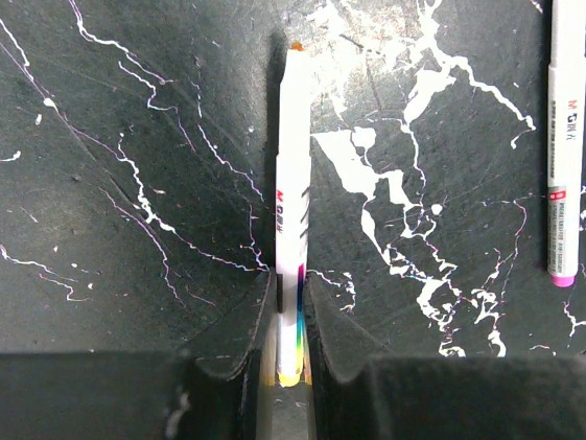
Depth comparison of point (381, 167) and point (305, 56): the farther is point (381, 167).
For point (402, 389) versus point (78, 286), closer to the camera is point (402, 389).
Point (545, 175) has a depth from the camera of 16 centimeters.
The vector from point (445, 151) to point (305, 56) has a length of 6 centimeters.
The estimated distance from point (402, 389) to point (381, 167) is 11 centimeters.
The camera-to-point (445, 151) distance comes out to 14 centimeters.
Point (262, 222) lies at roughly 14 centimeters from the camera.
